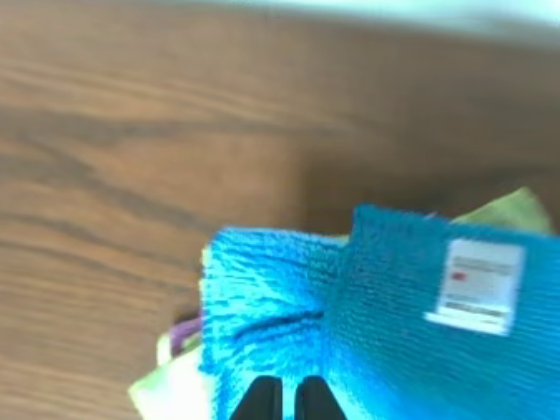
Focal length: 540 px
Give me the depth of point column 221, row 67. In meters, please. 0.306 m.
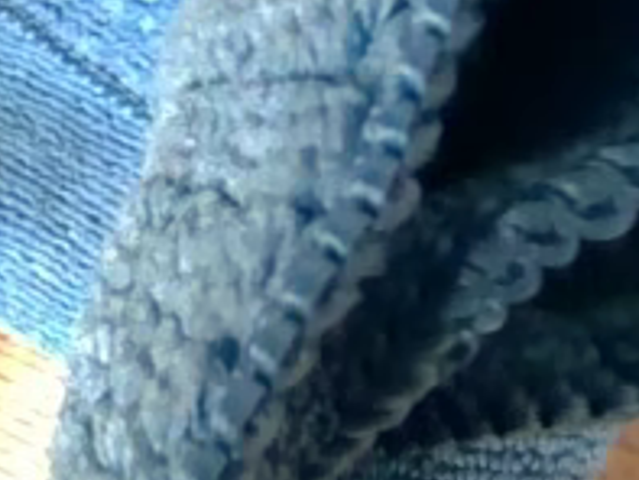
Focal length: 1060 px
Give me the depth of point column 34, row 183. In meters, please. 0.177 m.
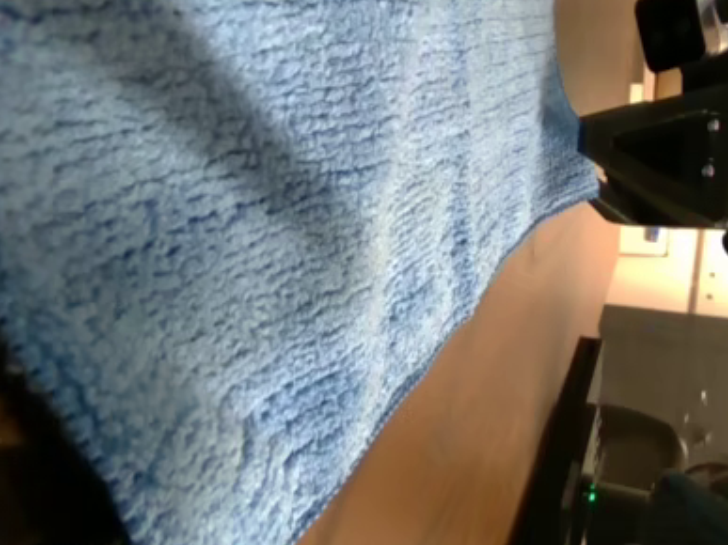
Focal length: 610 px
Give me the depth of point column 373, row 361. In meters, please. 0.142 m.
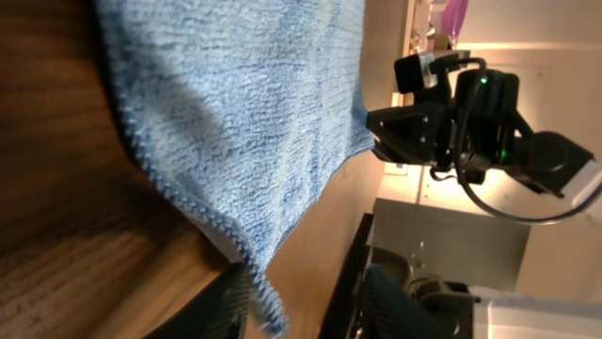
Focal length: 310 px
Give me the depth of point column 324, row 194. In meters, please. 0.274 m.
